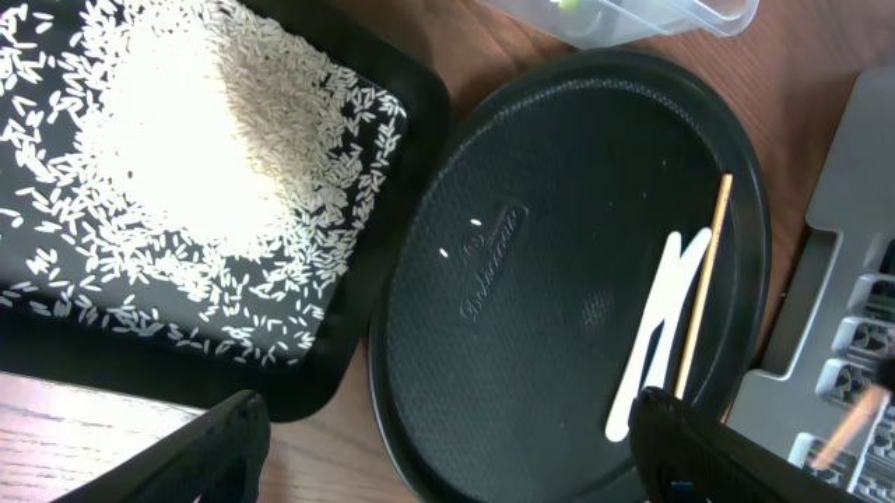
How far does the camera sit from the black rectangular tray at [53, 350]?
It's 0.198 meters away.

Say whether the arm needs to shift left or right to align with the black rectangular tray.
The answer is left.

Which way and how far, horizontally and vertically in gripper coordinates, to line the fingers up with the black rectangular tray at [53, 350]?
Go 0.174 meters to the left and 0.054 meters down.

